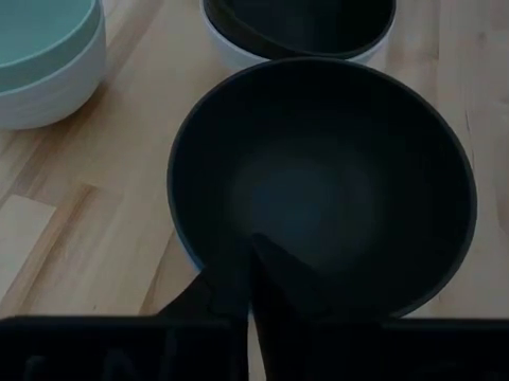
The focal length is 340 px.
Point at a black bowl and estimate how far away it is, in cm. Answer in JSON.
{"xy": [318, 162], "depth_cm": 22.4}
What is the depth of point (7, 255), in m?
0.25
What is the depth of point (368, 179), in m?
0.21
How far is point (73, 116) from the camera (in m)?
0.31
